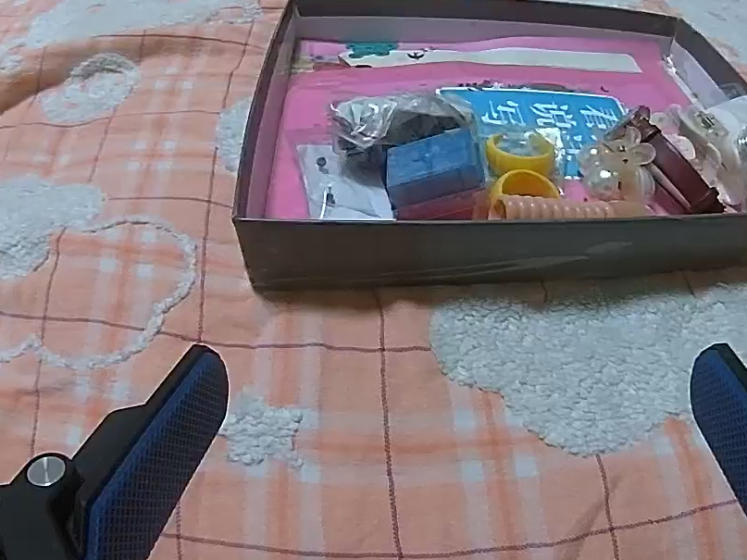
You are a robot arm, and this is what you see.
Along the image's vertical axis, the blue case at (432, 163) is displaced from the shallow dark box at (530, 249) in this direction: up.
With the camera unmoved, the horizontal direction the shallow dark box at (530, 249) must move in to be centred is left.
